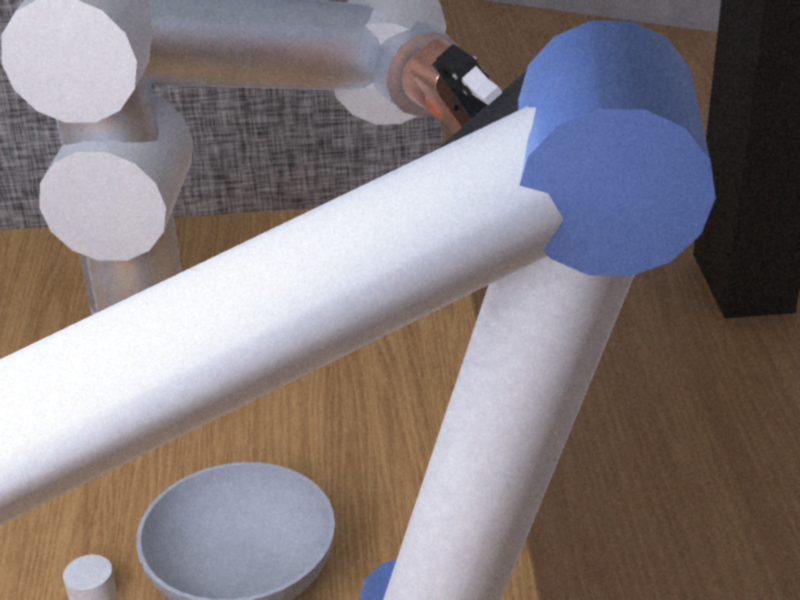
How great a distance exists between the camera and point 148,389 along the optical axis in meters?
0.49

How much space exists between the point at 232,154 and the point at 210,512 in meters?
0.61

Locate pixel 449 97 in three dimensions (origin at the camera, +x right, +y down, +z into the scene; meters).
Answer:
(0.036, -0.147, 0.979)

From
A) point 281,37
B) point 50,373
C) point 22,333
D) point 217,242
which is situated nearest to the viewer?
point 50,373

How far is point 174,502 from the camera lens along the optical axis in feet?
3.07

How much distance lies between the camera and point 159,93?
1.42 m

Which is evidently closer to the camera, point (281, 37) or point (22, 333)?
point (281, 37)

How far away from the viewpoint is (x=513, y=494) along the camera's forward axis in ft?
2.00

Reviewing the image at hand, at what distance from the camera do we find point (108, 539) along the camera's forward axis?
3.136 feet

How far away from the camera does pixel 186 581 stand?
912mm

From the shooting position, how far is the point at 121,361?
19.24 inches

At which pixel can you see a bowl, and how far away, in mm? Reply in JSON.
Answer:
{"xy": [236, 534], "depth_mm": 949}

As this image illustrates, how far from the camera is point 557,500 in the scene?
2035 millimetres

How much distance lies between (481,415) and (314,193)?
3.092 ft

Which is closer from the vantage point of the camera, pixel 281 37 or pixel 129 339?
pixel 129 339

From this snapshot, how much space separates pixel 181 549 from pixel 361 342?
1.522ft

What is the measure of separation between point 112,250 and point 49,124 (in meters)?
0.52

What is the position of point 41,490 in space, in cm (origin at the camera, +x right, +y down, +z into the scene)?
(-13.2, 7.0, 49.7)
